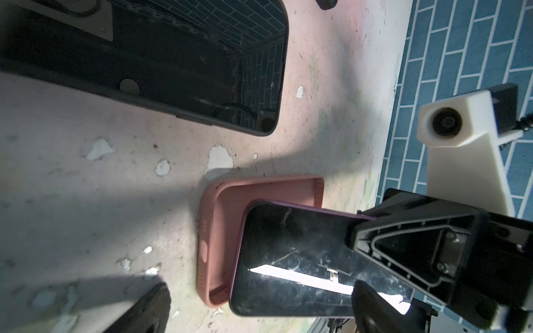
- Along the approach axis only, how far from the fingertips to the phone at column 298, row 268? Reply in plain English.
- Measured along the approach axis, the fingertips are short of the phone at column 298, row 268 by 2.4 centimeters.
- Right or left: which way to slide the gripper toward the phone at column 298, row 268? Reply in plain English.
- The phone at column 298, row 268 is positioned to the gripper's right.
